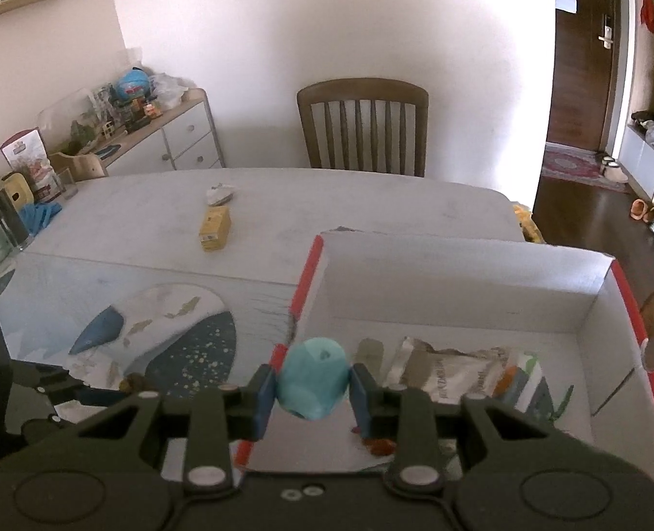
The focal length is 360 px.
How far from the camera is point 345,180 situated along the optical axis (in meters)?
0.61

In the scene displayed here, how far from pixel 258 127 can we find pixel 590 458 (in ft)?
4.78

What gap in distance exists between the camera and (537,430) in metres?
0.07

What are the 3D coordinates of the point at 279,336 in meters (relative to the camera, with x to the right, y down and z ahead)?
(-0.050, 0.075, 0.373)

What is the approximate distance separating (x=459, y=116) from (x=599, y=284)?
1.02 m

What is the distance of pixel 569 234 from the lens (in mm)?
1637

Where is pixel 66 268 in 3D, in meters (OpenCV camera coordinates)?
(-0.474, -0.002, 0.533)

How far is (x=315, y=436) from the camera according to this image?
0.922 feet

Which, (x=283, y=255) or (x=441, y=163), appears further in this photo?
(x=441, y=163)

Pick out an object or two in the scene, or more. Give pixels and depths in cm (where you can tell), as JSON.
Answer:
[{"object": "red box", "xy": [632, 316]}, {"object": "wooden chair", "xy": [364, 125], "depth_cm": 122.6}, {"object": "snack bag", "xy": [453, 374], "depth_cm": 27.0}]

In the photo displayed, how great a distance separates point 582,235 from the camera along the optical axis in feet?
5.33

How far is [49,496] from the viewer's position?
36 millimetres

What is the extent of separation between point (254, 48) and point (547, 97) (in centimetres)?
104.0

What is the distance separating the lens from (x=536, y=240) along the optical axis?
3.740 ft

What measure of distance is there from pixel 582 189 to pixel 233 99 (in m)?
2.20

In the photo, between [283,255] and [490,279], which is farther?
[283,255]

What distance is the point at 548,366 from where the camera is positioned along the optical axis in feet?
0.98

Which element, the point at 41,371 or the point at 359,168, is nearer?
the point at 41,371
